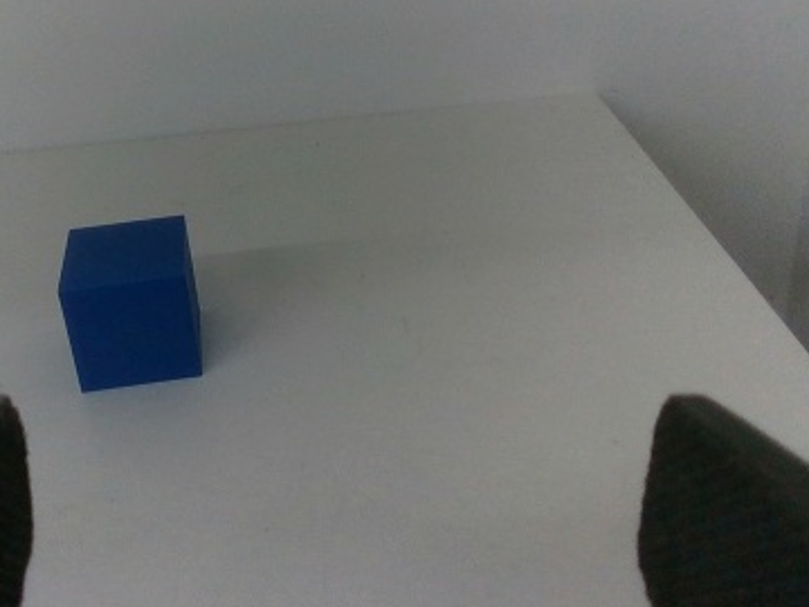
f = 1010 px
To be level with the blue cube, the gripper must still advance 25.7 cm.
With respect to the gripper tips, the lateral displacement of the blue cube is 6.5 cm left.
